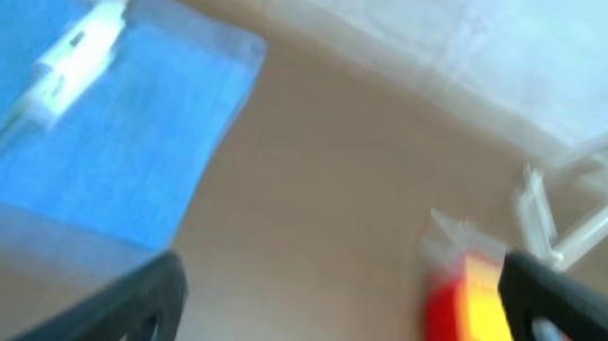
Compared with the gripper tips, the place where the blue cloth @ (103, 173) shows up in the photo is higher.
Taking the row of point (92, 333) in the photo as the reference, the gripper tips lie above it.
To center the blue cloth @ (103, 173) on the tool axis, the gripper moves 22 centimetres to the left and 10 centimetres down.
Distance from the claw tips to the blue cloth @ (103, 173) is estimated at 31 centimetres.
